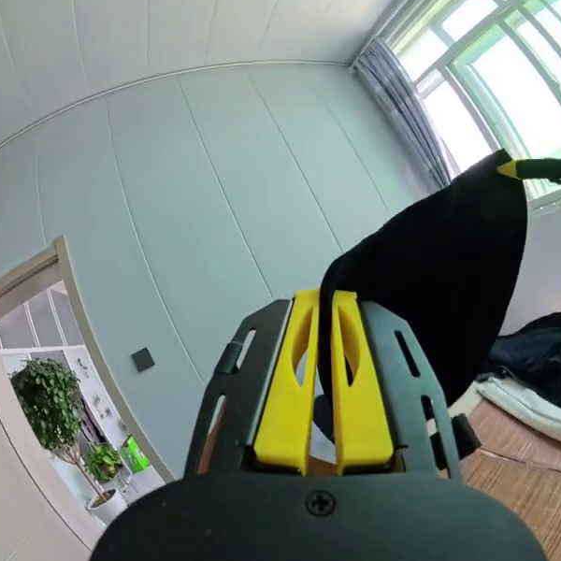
- the surface at x=510, y=431 or the surface at x=364, y=443 nearer camera: surface at x=364, y=443
- distance the surface at x=423, y=149 to the surface at x=531, y=392 (m): 2.461
- farther from lens, the surface at x=455, y=128 or the surface at x=531, y=392: surface at x=455, y=128
- the surface at x=415, y=146 camera distance (m): 2.307
- Euclidean the surface at x=510, y=431–the surface at x=455, y=128 (m): 2.788
